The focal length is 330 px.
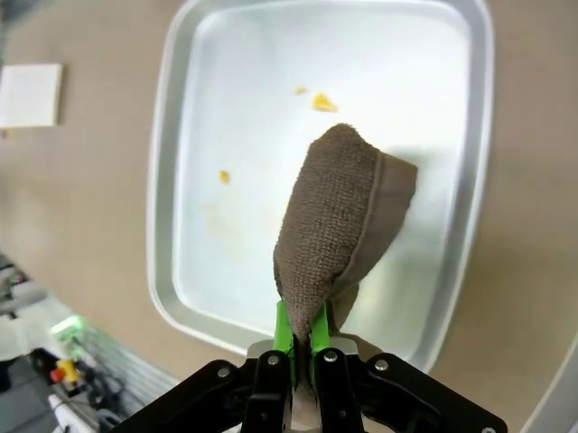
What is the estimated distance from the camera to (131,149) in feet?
1.19

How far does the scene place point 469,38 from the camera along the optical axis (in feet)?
0.66

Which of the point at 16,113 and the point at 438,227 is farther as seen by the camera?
the point at 16,113

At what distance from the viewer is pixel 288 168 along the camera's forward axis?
28.4cm

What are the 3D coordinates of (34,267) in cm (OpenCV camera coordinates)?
(-54.1, 9.5, 55.0)

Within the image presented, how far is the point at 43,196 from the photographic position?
0.48 metres

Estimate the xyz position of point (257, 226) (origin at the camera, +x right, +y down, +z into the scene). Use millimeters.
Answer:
(-29, 3, 306)

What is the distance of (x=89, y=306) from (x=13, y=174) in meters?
0.39

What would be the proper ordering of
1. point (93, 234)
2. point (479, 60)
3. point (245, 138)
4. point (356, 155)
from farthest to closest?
1. point (93, 234)
2. point (245, 138)
3. point (479, 60)
4. point (356, 155)

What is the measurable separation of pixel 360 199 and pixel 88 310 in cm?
53.1

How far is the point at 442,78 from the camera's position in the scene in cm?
21.9

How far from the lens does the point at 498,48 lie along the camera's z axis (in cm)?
19.6

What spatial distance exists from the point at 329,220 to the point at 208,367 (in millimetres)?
66

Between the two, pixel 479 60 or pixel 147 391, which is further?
pixel 147 391

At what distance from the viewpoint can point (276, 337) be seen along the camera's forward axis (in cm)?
11.8

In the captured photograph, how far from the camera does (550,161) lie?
195 mm

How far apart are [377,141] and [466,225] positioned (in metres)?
0.10

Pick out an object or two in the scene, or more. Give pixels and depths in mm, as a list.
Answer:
- shallow silver metal tray (244, 90): 289 mm
